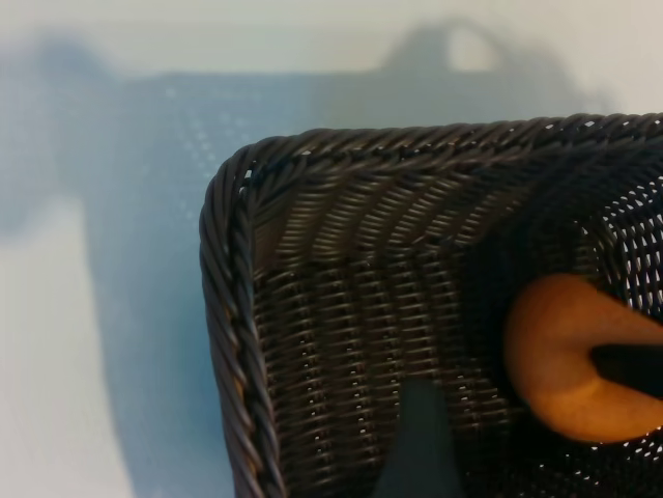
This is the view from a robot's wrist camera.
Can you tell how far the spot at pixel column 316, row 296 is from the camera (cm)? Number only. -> 22.1
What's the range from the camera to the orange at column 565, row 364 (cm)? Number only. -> 20.7
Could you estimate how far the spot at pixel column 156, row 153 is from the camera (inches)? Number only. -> 8.5
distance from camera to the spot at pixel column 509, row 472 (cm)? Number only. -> 24.2
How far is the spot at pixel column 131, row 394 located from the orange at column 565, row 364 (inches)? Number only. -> 6.5
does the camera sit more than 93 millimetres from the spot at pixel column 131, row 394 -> Yes.
